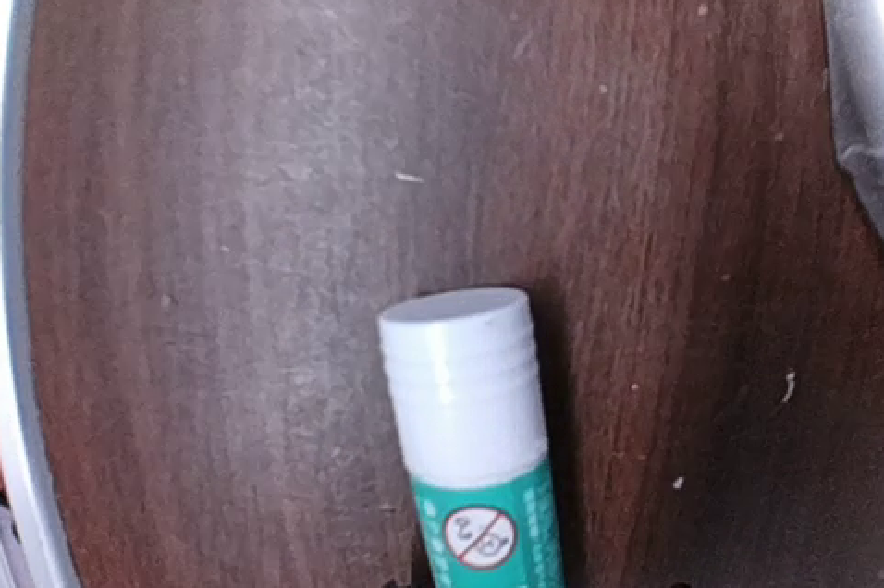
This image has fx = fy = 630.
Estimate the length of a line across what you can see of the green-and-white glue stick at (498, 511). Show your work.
Physical size ≈ 1.8 cm
Edges: (418, 522), (554, 504)
Size in the image = √((554 - 418)² + (522 - 504)²) = 137 px
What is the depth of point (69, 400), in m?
0.093
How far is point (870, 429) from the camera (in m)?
0.094
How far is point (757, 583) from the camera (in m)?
0.099
